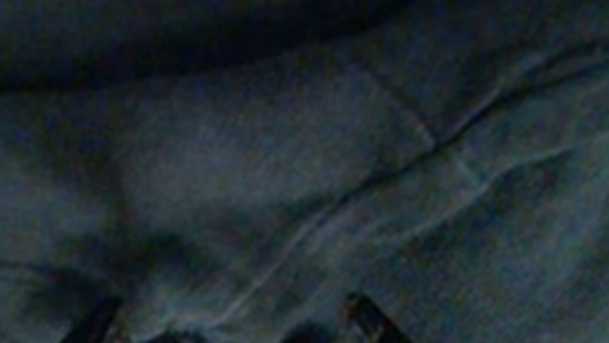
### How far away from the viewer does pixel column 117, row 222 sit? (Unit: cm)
10.0

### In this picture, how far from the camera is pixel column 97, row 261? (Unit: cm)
10.4

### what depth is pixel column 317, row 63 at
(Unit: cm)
8.9

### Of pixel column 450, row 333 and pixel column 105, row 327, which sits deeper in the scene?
pixel column 450, row 333

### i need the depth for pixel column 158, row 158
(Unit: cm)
9.4

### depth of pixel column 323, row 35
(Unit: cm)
9.1

